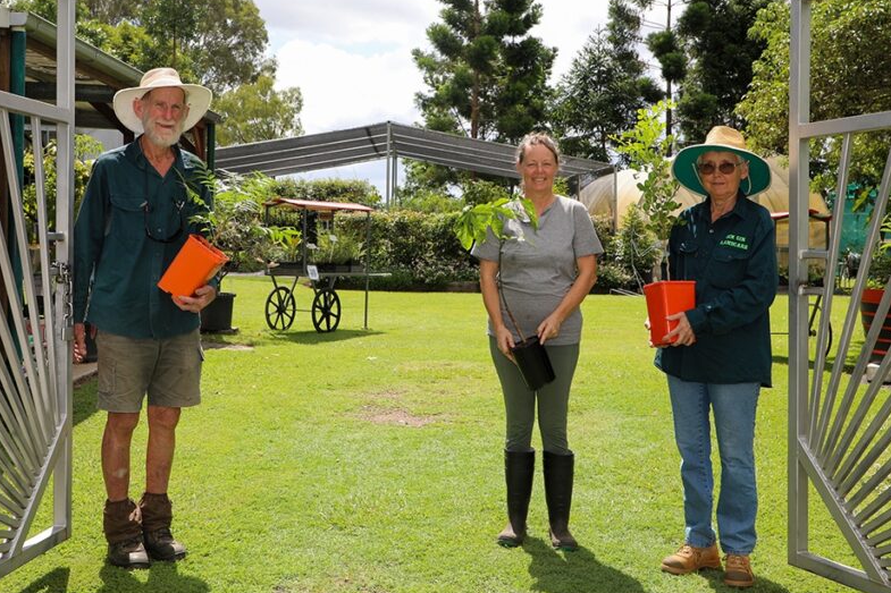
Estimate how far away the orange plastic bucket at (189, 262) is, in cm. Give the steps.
Edge pixels: (211, 244), (172, 296)
Actual span ≈ 22.9 cm
Apparent span = √((211 - 172)² + (296 - 244)²) = 65 px
Focal length ≈ 940 px
Distance = focal length × actual span / apparent span = 940 × 22.9 / 65 = 331.2 cm
